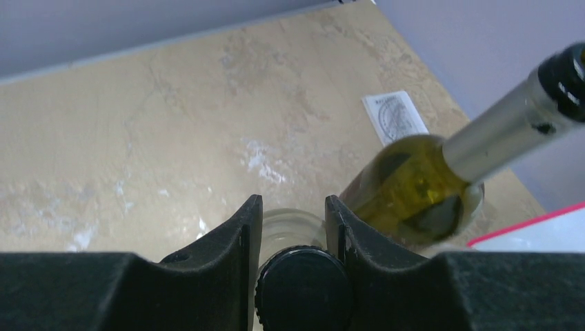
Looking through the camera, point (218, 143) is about 38.5cm away.
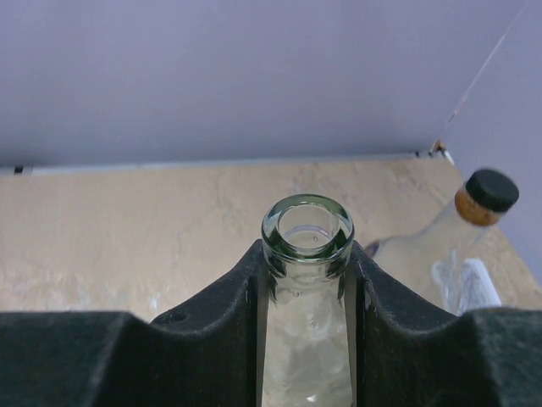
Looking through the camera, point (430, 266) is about 23.9cm away.
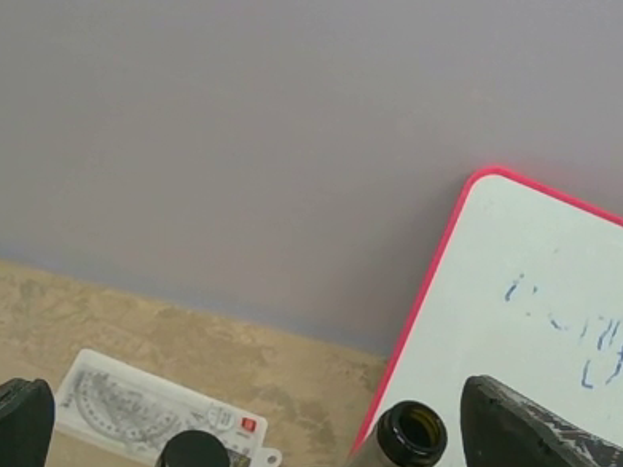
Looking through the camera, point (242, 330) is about 66.2cm away.
